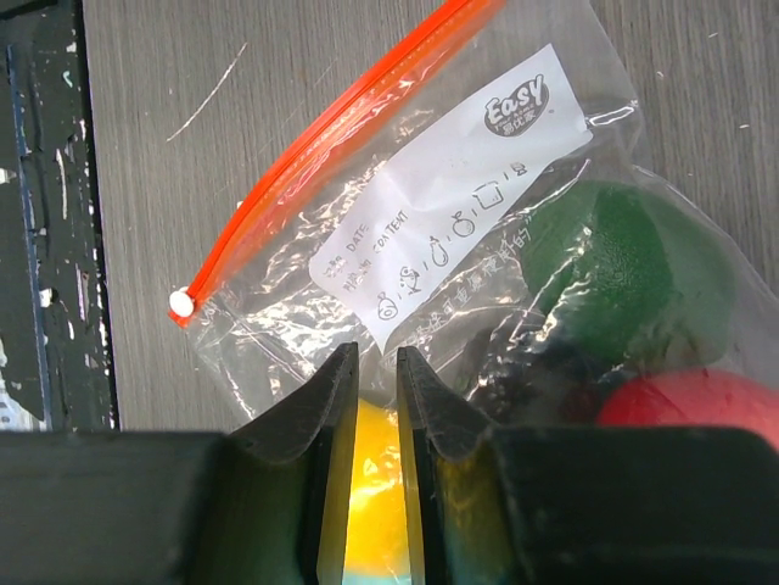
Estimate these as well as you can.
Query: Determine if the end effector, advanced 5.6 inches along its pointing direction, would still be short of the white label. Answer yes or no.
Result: No
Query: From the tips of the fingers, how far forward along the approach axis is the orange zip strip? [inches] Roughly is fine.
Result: 3
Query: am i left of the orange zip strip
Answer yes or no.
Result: No
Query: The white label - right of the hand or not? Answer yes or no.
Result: Yes
